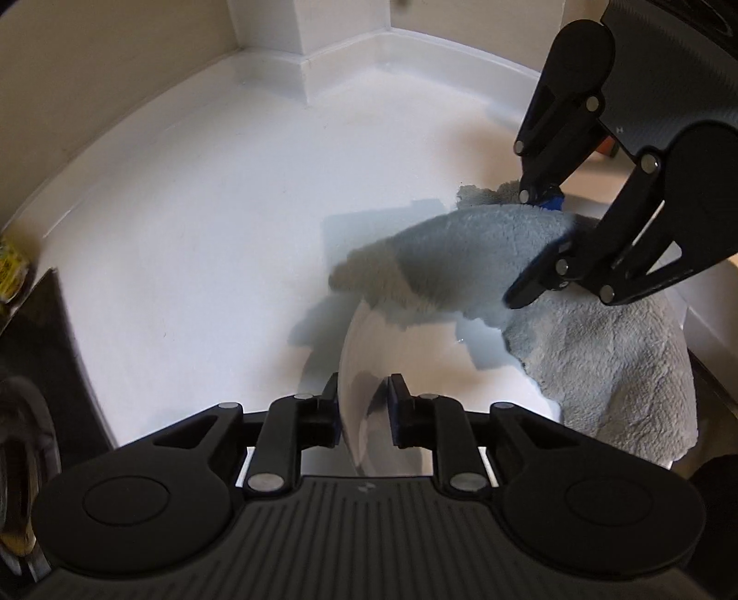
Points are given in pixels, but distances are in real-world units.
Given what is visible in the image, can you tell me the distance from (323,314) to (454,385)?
0.290 ft

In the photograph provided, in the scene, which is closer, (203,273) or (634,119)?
(634,119)

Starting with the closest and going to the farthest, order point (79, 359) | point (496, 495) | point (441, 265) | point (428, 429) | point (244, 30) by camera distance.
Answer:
point (496, 495) → point (428, 429) → point (441, 265) → point (79, 359) → point (244, 30)

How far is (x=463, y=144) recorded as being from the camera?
27.7cm

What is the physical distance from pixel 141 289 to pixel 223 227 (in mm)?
82

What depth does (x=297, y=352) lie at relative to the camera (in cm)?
19.1

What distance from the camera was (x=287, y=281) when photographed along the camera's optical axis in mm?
215

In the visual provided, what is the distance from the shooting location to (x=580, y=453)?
0.06 metres

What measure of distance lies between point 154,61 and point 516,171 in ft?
1.43

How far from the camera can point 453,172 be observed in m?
0.26

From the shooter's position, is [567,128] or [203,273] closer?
[567,128]

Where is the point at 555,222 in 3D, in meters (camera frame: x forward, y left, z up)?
(0.146, -0.090, 0.039)

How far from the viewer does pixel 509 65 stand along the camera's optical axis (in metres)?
0.30

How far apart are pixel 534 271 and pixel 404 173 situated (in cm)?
14.4

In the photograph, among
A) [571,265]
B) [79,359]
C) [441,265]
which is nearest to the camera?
[571,265]

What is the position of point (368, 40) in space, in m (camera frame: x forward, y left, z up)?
(0.336, 0.003, 0.327)

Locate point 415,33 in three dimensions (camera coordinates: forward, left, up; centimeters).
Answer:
(34.7, -6.0, 35.6)

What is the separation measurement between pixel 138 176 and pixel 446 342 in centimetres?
36.0

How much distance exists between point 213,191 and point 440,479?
0.947 feet

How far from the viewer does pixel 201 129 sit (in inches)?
12.95

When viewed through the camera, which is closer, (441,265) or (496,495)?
(496,495)

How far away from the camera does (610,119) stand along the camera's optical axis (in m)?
0.11

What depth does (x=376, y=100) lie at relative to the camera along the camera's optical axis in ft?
1.06
